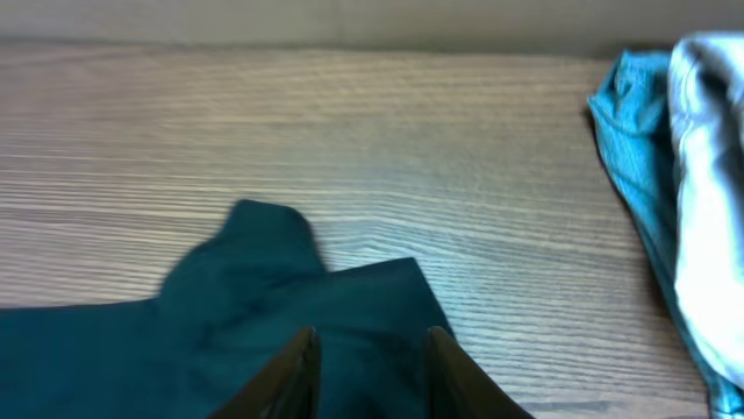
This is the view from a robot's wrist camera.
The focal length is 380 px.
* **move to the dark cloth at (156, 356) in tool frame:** left: 13.6 cm, down: 11.4 cm, forward: 10.4 cm
